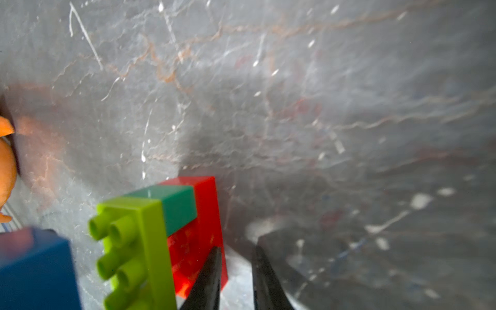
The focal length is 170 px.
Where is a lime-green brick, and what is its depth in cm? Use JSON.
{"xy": [128, 223], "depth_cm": 6.4}
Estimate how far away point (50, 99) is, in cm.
19.7
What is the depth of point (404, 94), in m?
0.061
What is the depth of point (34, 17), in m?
0.189
